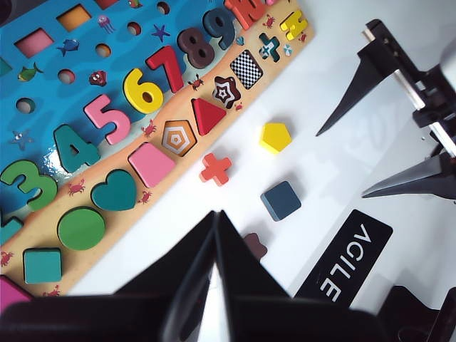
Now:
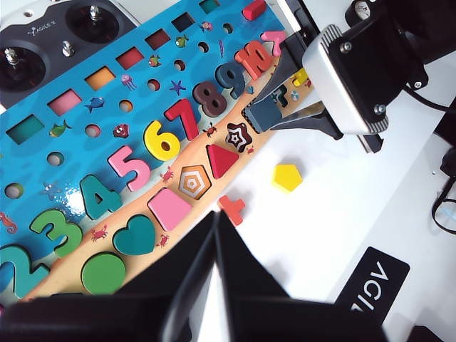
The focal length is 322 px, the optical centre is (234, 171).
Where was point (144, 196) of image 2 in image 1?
[124, 150]
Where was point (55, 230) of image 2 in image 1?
[27, 182]
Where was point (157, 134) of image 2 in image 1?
[138, 83]
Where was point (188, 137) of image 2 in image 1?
[172, 89]
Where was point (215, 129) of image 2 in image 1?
[201, 82]
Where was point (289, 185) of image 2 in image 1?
[278, 145]
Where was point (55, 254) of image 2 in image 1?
[28, 207]
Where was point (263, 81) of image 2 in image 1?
[255, 32]
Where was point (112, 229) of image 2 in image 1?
[90, 184]
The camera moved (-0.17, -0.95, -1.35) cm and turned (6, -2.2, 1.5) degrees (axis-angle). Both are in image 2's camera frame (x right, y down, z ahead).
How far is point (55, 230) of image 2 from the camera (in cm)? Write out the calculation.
Same point in image 1: (27, 182)
Lens distortion: small
Without the rotation = (27, 182) rotated by (-6, 2.2, -1.5) degrees = (43, 221)
Shift in x = 43 − 55 = -12 px
Pixels from centre = 43 − 234 = -191 px
Depth = (focal length × move right − pixels from centre × move ahead) / shift = (322 × (-0.17) − (-191) × (-1.35)) / (-12) = (-54.74 − 257.85) / (-12) = -312.59 / (-12) = 26.0 cm
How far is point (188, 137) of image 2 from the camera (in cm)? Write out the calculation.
Same point in image 1: (172, 89)
Lens distortion: small
Without the rotation = (172, 89) rotated by (-6, 2.2, -1.5) degrees = (184, 126)
Shift in y = 126 − 137 = -11 px
Pixels from centre = 126 − 171 = -45 px
Depth = (focal length × move down − pixels from centre × move ahead) / shift = (322 × (-0.95) − (-45) × (-1.35)) / (-11) = (-305.9 − 60.75) / (-11) = -366.65 / (-11) = 33.3 cm
